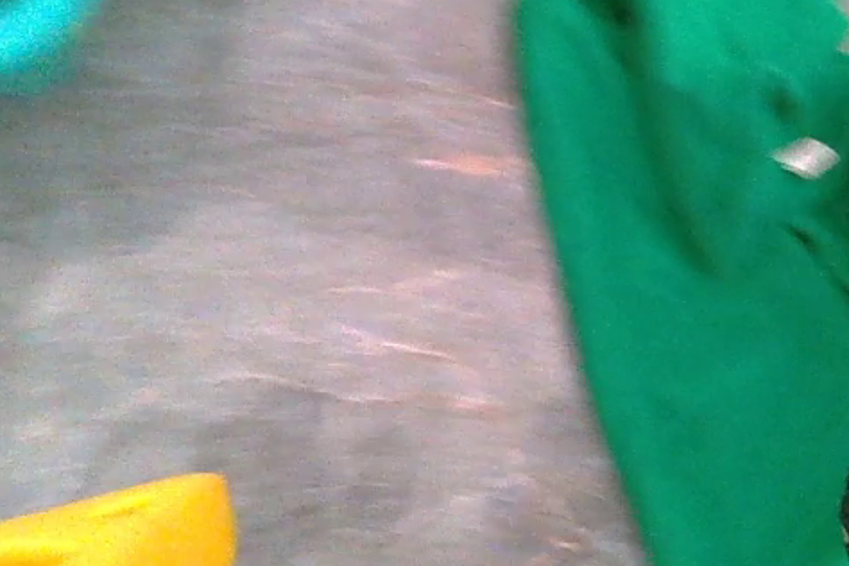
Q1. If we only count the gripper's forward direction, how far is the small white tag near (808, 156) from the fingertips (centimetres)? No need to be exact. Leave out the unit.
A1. 25

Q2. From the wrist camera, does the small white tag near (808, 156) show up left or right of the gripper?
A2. right

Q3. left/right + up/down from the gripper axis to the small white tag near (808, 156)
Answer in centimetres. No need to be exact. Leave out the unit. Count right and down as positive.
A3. 13, 4

